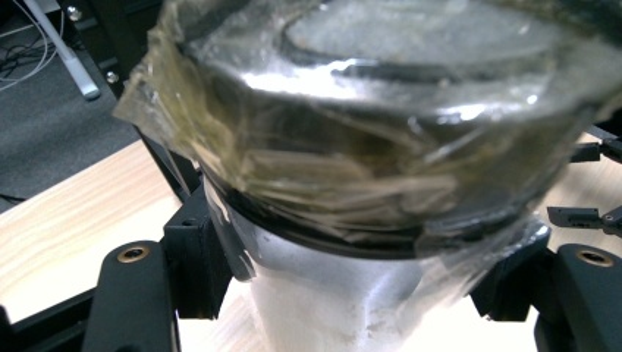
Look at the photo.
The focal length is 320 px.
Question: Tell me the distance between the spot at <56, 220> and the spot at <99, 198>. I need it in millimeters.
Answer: 48 mm

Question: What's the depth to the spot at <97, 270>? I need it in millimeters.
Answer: 329 mm

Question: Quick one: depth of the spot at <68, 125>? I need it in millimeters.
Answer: 1322 mm

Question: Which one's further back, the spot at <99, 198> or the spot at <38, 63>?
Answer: The spot at <38, 63>

